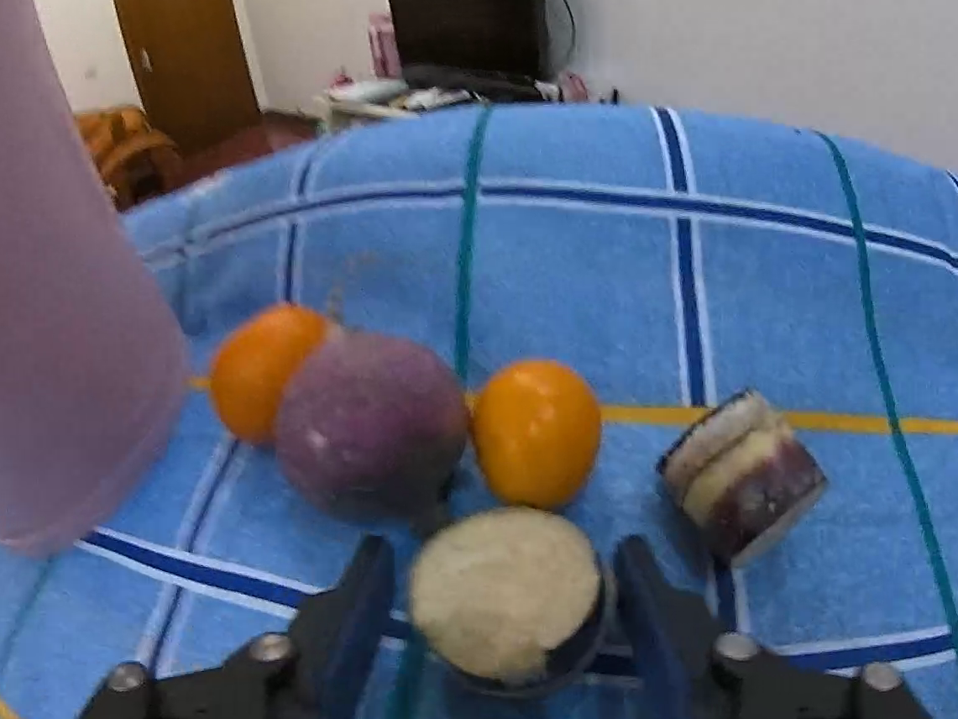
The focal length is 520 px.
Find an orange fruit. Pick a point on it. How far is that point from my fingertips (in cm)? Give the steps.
Where the fingertips would meet: at (501, 552), depth ≈ 13.1 cm
Orange fruit: at (537, 414), depth ≈ 12.9 cm
Ahead = object depth - fingertip depth = 12.9 - 13.1 = -0.2 cm
Right of the fingertips ≈ 0.9 cm
Down from the fingertips ≈ -3.6 cm
Distance = √(ahead² + right² + down²) = √((-0.2)² + 0.9² + (-3.6)²) = 3.7 cm
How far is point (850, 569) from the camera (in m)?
0.12
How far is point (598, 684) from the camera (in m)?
0.11
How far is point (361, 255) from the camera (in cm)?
18.6
